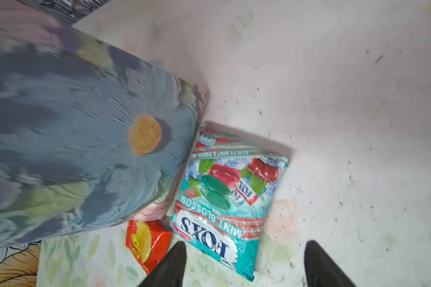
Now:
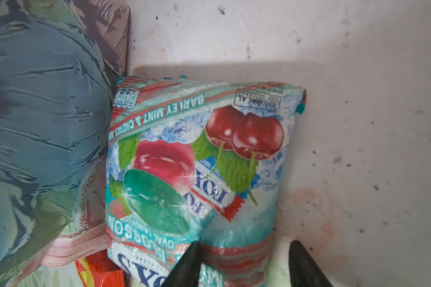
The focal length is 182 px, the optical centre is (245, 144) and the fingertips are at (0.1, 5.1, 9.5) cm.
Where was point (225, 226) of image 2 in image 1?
[248, 207]
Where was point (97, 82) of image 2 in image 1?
[192, 128]
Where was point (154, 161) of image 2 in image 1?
[220, 173]
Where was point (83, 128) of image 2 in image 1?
[182, 150]
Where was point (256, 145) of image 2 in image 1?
[267, 176]
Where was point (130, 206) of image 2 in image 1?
[201, 192]
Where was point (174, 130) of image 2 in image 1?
[233, 162]
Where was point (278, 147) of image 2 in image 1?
[275, 179]
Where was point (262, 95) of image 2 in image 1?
[272, 157]
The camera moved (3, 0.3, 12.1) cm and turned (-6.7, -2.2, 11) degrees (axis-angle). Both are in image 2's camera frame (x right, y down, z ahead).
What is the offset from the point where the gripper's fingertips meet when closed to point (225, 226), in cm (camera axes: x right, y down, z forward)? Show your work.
In image 1: (248, 207)
Lens distortion: small, but non-square pixels can throw off triangulation
Estimated depth ≈ 8.6 cm
Right of the camera ≈ -0.9 cm
Down from the camera ≈ 3.6 cm
Offset = (right, down, depth) - fingertips = (-0.9, 3.6, 8.6) - (0.1, 5.1, 9.5) = (-1.0, -1.5, -0.9) cm
Between the fingers? maybe
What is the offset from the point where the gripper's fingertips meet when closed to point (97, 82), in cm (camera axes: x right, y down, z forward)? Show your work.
In image 1: (192, 128)
Lens distortion: small
With the camera's turn undone = (192, 128) rotated by (6.7, 2.2, -11) degrees = (195, 117)
Disparity in x = 195 - 97 = 98 px
Pixels from centre = 195 - 245 = -50 px
Depth = (focal length * move right - pixels from centre * move ahead) / disparity = (182 * 3 - (-50) * 12.1) / 98 = (546 - (-605)) / 98 = 1151 / 98 = 11.7 cm
Right of the camera ≈ -9.5 cm
Down from the camera ≈ -3.8 cm
Offset = (right, down, depth) - fingertips = (-9.5, -3.8, 11.7) - (0.1, 5.1, 9.5) = (-9.6, -8.9, 2.2) cm
Between the fingers? no
